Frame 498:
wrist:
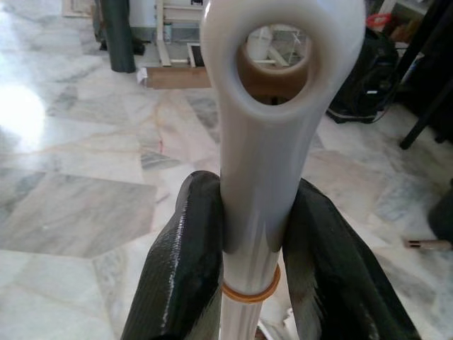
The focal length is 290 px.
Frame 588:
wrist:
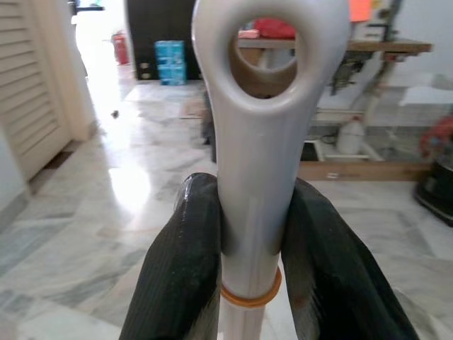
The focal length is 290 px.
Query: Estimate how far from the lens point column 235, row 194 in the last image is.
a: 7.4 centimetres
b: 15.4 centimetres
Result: a
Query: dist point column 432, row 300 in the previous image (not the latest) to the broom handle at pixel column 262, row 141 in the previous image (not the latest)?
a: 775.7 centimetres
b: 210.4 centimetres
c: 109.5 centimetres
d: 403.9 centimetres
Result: c
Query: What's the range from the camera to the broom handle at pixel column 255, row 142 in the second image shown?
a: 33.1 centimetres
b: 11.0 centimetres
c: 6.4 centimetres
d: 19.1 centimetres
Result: c
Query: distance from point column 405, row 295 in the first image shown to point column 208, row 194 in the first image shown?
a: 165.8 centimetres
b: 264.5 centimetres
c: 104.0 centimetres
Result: c
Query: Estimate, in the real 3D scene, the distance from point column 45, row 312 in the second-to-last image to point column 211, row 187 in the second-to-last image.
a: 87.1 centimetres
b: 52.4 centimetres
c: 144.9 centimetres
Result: a
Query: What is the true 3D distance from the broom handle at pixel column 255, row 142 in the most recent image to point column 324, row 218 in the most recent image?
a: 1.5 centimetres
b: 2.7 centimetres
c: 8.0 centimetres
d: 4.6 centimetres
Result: b
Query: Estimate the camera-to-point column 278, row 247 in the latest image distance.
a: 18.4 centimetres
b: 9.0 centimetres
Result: b
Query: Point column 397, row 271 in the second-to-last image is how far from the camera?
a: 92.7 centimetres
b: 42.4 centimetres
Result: a
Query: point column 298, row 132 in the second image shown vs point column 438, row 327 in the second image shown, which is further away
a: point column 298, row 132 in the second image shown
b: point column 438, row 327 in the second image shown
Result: b
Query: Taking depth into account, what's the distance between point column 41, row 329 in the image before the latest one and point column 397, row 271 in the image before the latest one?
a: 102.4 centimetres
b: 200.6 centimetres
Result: a
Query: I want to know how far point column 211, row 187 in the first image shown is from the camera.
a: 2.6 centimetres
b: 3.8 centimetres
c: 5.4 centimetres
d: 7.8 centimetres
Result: d
